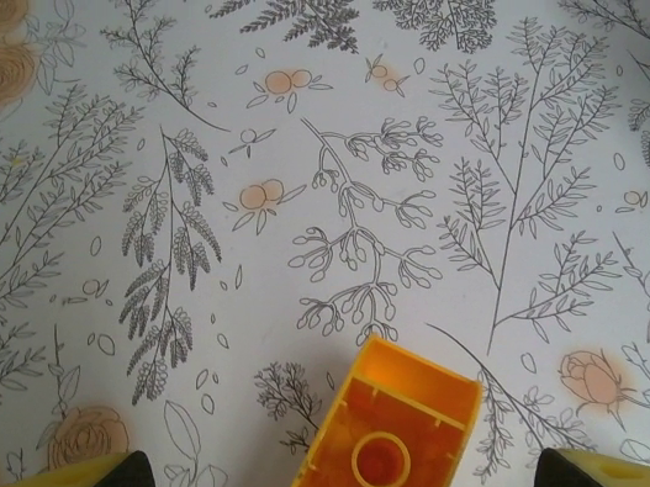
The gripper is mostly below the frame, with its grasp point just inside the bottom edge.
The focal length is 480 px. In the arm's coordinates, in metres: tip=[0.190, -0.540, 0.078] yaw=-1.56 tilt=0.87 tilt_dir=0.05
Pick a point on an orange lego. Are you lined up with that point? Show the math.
Orange lego: pixel (373, 475)
Spot straight below the gripper: (346, 477)
Error right in the image ≈ 0.006 m
Error up in the image ≈ 0.001 m
Image right, in the arm's axes = (cos(yaw), sin(yaw)) = (cos(-1.56), sin(-1.56)) = (0.011, -1.000)
Image up, in the arm's axes = (-sin(yaw), cos(yaw)) = (1.000, 0.011)
Move = error right · image right + error up · image up = 0.006 · (0.011, -1.000) + 0.001 · (1.000, 0.011) = (0.001, -0.006) m
New position = tip + move = (0.190, -0.540) + (0.001, -0.006) = (0.191, -0.546) m
Length of the move = √(0.001² + (-0.006)²) = 0.006 m
Lined up (within 0.02 m)? 0.006 < 0.02, so yes
